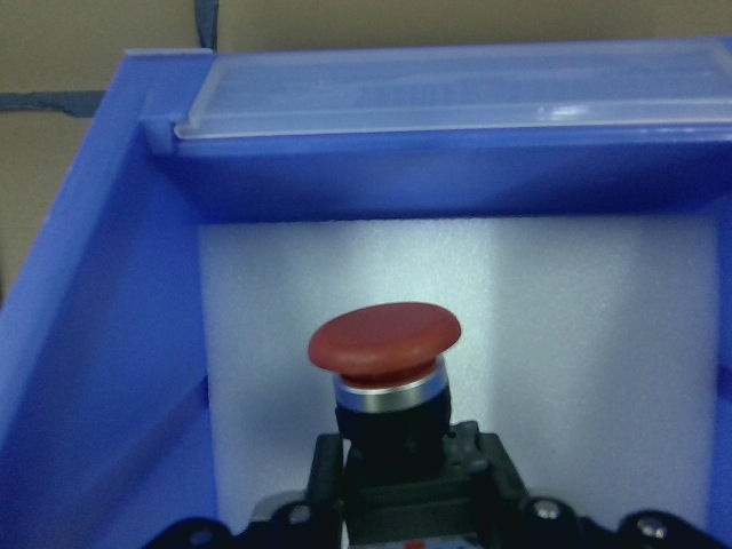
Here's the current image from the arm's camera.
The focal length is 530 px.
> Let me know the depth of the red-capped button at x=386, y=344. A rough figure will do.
Depth: 14 cm.
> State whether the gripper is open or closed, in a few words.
Closed around an object.
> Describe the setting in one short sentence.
The camera looks down into a blue plastic bin with a whitish bottom, with brown cardboard visible outside it.
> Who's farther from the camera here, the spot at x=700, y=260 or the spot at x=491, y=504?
Looks like the spot at x=700, y=260.
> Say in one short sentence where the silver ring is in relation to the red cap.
The silver ring is directly under the red cap.
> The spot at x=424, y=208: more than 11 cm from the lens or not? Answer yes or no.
yes
